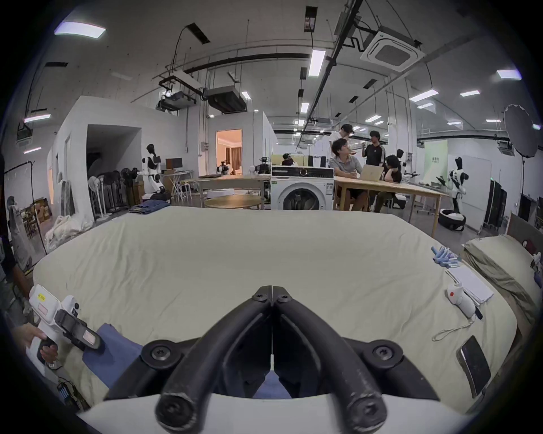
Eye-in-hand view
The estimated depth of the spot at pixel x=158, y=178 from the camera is 125.8 inches.
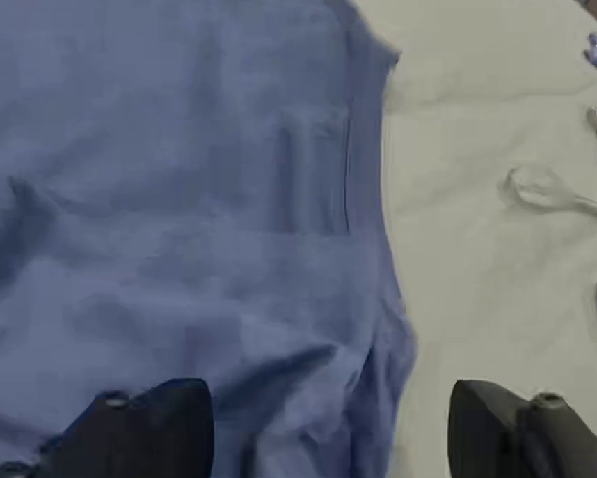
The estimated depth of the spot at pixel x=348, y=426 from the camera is 5.2 inches.
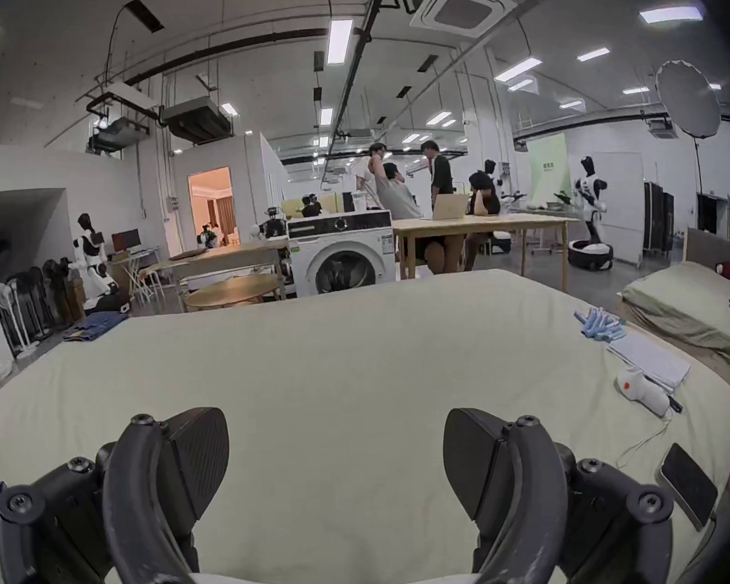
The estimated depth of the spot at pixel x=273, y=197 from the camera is 250.5 inches.
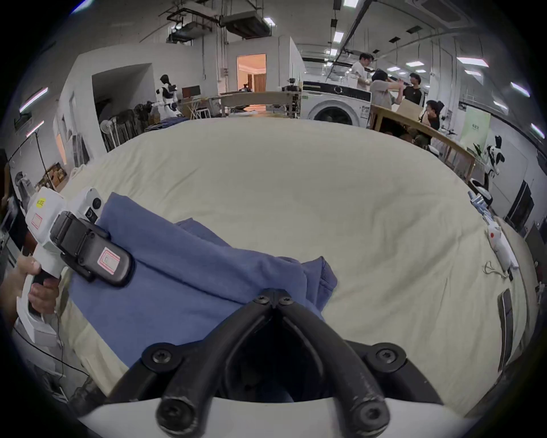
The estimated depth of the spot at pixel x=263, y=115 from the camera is 68.4 inches.
